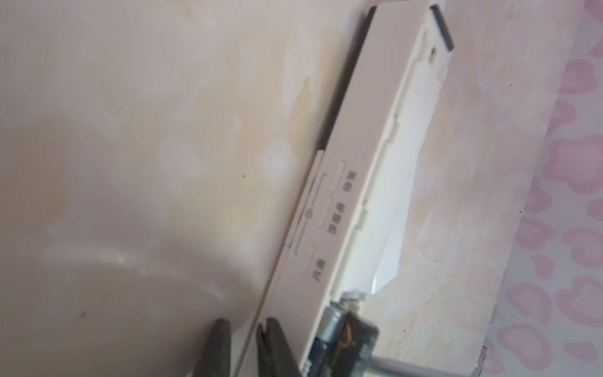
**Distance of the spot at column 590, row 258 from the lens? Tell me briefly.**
Approximately 23.6 inches.

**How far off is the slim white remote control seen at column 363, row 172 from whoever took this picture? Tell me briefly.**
Somewhere near 4.0 inches.

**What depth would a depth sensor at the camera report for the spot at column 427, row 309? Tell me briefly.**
Around 11.1 inches.

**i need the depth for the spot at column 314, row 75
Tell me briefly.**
Estimated at 4.0 inches.

